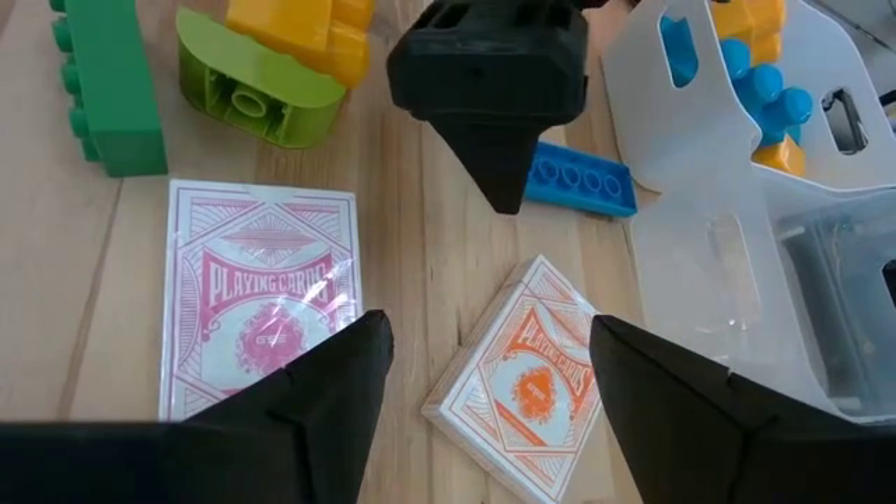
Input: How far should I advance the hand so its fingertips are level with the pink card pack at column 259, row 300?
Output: 4 centimeters
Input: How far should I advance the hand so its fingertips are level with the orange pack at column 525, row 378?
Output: 7 centimeters
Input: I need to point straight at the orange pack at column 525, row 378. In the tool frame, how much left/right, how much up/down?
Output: 2 centimeters right, then 6 centimeters down
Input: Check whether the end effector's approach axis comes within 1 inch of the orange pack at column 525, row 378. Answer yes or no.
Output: No
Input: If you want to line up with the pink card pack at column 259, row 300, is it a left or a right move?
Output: Left
